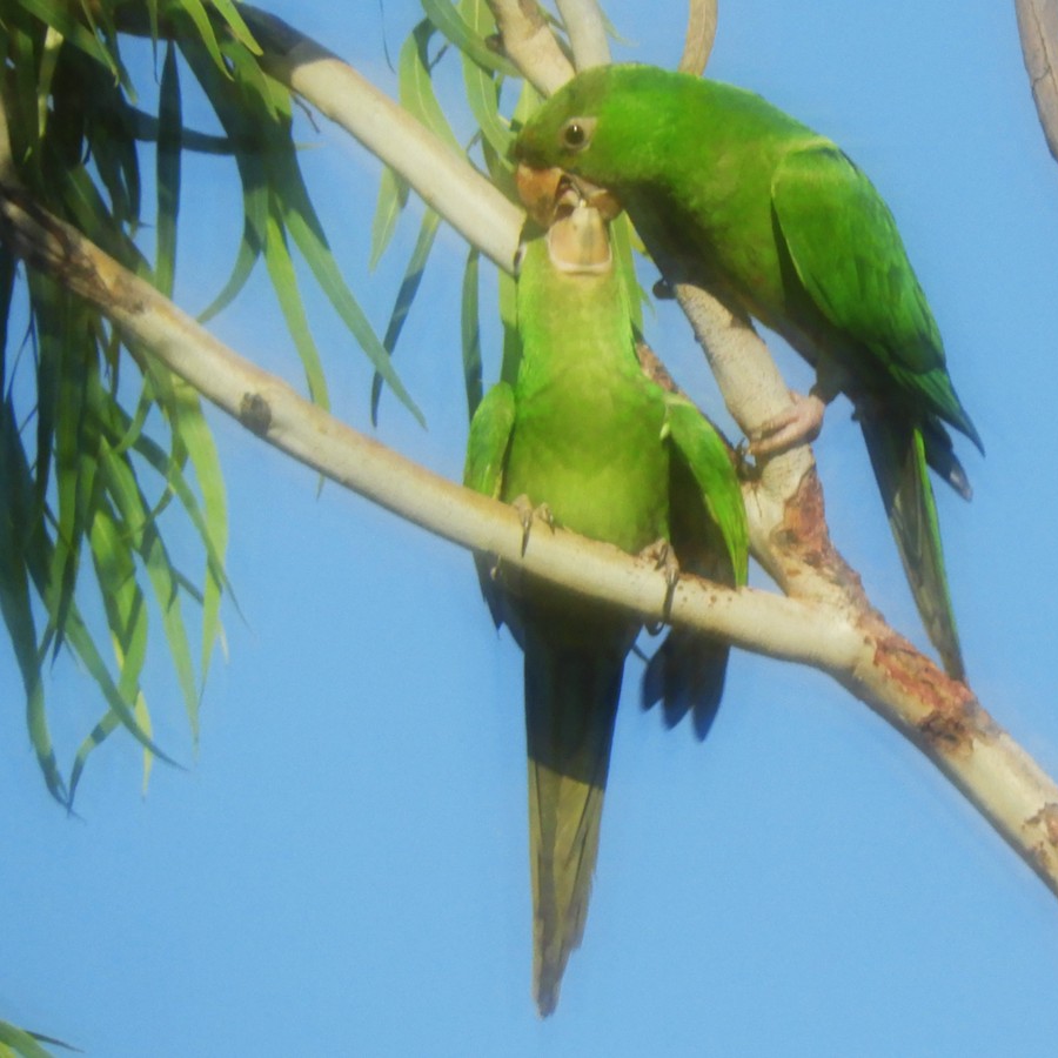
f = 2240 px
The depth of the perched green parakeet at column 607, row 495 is 0.463 m.
